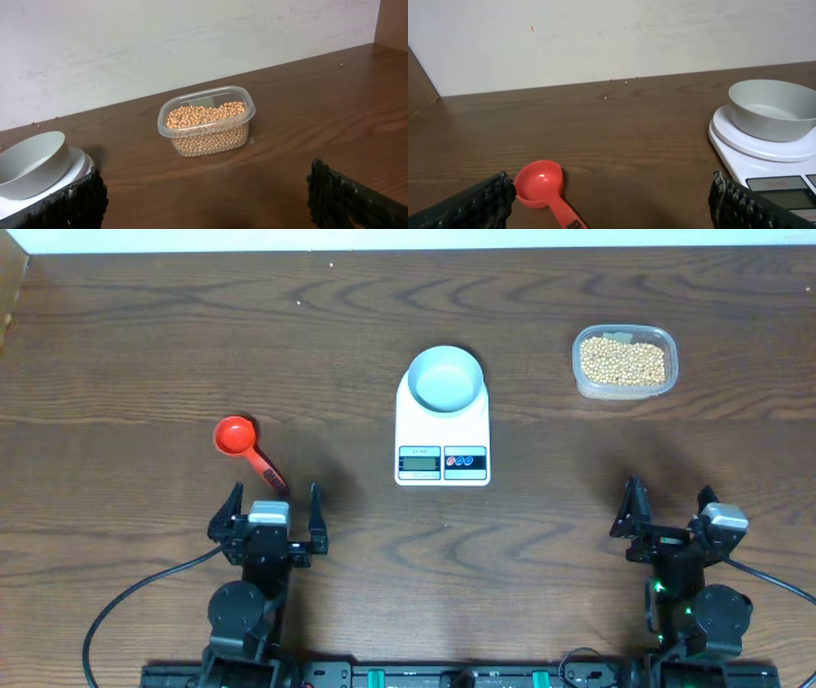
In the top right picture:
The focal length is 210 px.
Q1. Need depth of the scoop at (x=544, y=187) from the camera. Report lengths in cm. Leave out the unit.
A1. 29.1

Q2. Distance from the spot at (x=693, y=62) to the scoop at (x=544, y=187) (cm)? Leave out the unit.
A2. 51.0

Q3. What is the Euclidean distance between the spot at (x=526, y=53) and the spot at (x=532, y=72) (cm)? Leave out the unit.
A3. 5.4

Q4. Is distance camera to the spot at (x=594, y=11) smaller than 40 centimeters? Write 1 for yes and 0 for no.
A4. 0

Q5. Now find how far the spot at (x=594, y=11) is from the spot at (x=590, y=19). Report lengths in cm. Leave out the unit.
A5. 2.2

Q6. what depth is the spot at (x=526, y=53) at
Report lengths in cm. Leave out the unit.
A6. 57.5

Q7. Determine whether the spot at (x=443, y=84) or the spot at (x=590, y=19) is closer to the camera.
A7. spot at (x=590, y=19)

